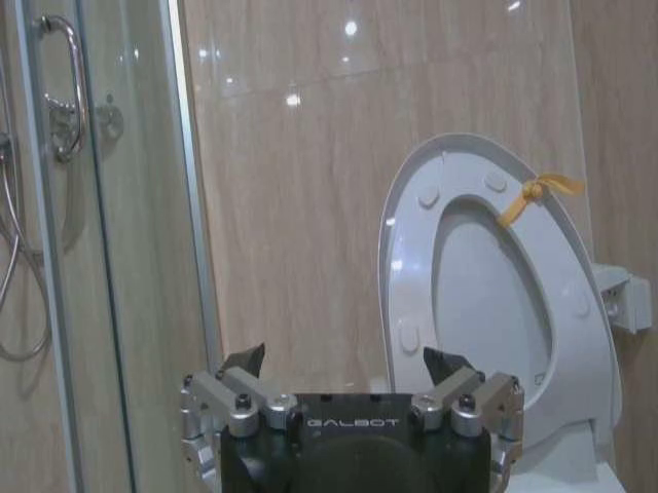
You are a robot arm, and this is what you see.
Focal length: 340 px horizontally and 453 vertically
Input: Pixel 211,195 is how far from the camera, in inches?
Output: About 36.2 in.
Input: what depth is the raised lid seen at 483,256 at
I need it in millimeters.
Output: Maybe 656 mm.
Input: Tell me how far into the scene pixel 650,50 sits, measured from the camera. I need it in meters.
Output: The camera is 0.736 m from pixel 650,50.
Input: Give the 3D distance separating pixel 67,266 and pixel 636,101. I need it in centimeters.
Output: ~116.5 cm
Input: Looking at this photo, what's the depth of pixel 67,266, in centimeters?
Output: 45.0 cm.
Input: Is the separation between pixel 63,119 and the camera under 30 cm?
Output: nope
